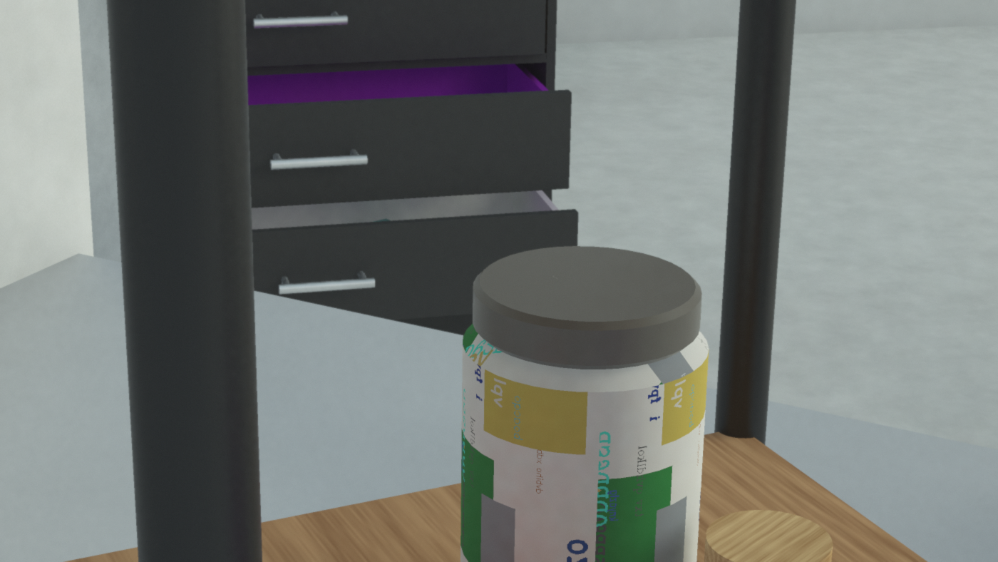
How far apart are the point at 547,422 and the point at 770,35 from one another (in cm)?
22.2

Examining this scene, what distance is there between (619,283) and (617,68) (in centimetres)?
341.9

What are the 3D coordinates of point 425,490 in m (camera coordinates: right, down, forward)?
(-0.028, 0.079, 0.727)

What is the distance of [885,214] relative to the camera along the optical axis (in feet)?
10.14

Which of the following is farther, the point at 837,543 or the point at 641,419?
the point at 837,543

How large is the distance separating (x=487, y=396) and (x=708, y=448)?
21.3 centimetres

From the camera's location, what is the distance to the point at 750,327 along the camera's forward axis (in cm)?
75.8

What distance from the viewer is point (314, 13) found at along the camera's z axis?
2.25m

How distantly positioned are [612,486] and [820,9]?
3835 mm

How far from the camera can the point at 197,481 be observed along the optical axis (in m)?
0.31

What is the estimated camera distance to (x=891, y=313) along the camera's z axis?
8.784ft

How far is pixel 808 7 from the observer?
427.4cm

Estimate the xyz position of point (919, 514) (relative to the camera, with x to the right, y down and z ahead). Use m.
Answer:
(0.164, 0.091, 0.748)

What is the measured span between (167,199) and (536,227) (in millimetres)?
1941

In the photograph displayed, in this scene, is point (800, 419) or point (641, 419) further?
point (800, 419)

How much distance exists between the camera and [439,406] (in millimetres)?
837

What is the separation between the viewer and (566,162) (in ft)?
7.42

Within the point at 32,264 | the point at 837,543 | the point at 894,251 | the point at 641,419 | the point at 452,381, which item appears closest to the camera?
the point at 641,419

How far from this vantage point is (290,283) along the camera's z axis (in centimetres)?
218.4

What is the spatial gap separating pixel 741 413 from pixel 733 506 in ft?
0.20

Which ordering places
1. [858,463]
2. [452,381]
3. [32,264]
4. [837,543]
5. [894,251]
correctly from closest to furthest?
[837,543] → [858,463] → [452,381] → [32,264] → [894,251]

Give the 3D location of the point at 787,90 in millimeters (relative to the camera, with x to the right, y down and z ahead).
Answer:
(110, -72, 729)

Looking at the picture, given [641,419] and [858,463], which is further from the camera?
[858,463]
